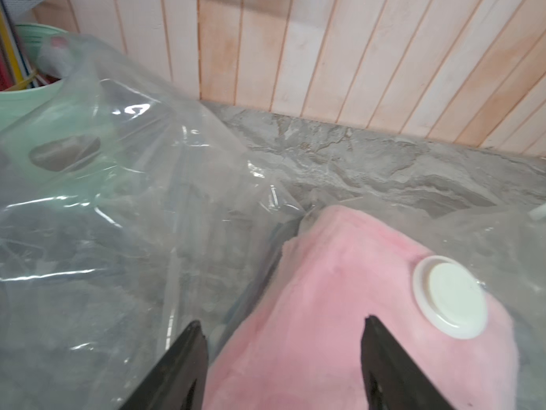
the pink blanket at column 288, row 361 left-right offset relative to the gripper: Right by 0.003 m
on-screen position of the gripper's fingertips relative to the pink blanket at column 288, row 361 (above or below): Above
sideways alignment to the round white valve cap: Right by 0.120 m
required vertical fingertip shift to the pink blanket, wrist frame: Down by 0.080 m
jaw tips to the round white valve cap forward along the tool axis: 0.073 m
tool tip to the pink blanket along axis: 0.036 m
